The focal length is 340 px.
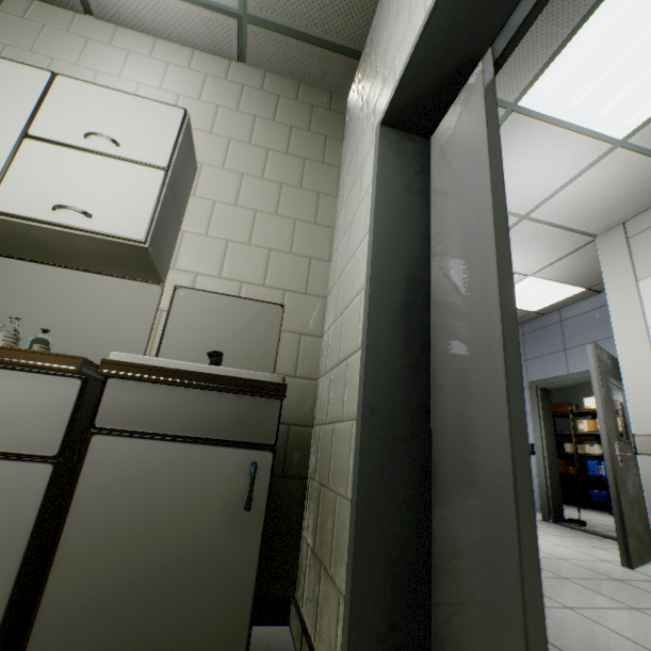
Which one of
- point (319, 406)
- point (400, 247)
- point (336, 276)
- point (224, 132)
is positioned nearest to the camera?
point (400, 247)

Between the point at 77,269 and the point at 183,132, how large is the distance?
2.93ft

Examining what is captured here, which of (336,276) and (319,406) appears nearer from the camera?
(319,406)

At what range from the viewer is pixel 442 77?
127 cm

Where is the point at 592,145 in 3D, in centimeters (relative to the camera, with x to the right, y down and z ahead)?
(219, -148, 280)

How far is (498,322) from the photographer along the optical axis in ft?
2.92

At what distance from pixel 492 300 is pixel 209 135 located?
6.94ft

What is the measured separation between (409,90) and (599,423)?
3.66 metres

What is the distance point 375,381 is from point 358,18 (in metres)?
2.34

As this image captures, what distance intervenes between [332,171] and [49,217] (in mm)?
1652

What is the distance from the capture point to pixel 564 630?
68.4 inches

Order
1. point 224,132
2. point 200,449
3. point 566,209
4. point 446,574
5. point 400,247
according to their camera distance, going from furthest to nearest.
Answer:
point 566,209 → point 224,132 → point 400,247 → point 200,449 → point 446,574

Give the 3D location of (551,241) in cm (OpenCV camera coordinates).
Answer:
(266, -99, 402)

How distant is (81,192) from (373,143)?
51.6 inches

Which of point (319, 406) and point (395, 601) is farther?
point (319, 406)

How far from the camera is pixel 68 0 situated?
219cm

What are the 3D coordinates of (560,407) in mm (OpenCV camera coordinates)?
(6206, 2163, 8989)

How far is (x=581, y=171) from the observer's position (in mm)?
3064

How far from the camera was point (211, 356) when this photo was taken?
1.49m

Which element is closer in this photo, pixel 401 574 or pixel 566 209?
pixel 401 574

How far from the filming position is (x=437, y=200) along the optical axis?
1.35 meters

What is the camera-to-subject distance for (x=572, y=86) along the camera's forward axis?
2390 millimetres

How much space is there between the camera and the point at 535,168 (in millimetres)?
3075
